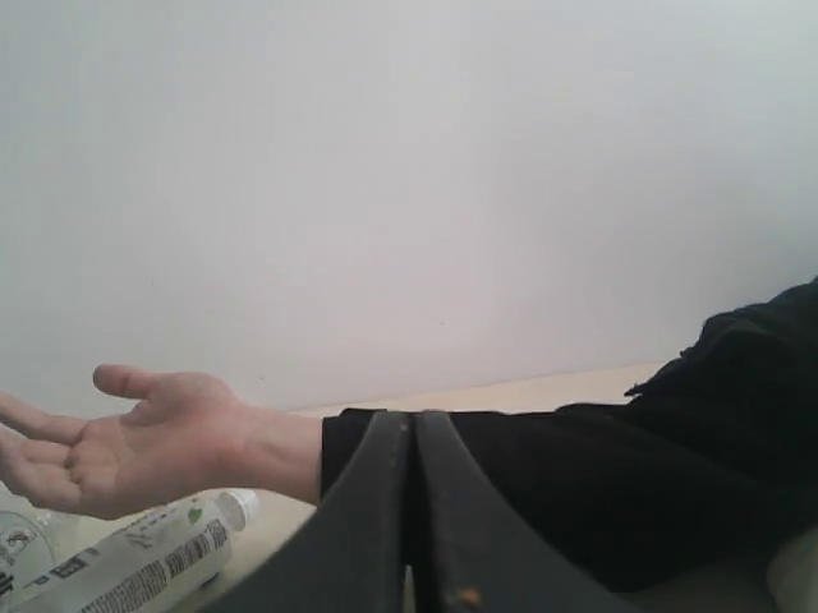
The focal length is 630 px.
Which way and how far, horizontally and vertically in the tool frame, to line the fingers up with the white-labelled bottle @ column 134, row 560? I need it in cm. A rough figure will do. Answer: The gripper should go 17 centimeters to the left and 24 centimeters down.
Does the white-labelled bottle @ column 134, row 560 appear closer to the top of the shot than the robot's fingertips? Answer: No.
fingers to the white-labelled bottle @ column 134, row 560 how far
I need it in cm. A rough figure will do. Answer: Close to 37 centimeters.
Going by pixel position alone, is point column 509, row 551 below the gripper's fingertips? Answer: Yes.
